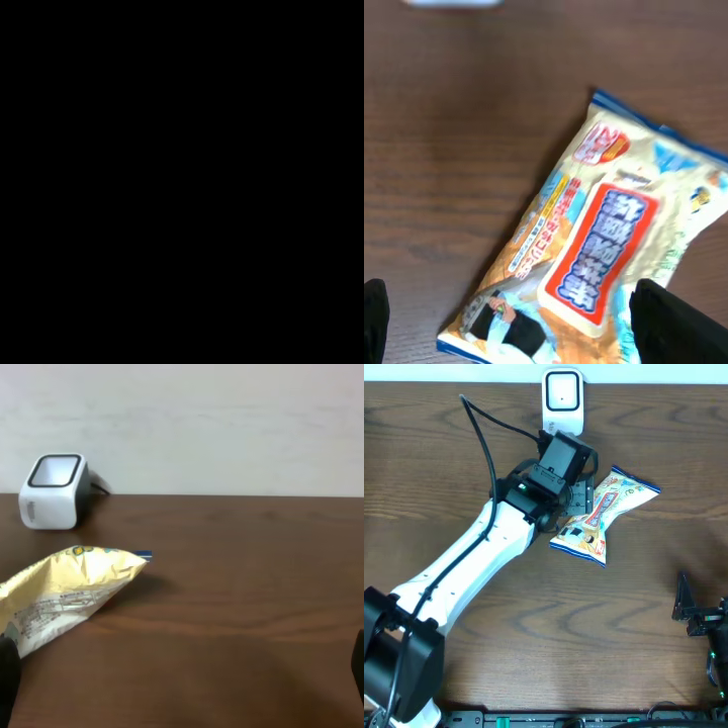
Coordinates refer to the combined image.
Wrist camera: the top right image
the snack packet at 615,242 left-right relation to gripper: Right
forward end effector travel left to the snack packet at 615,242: 9.2 cm
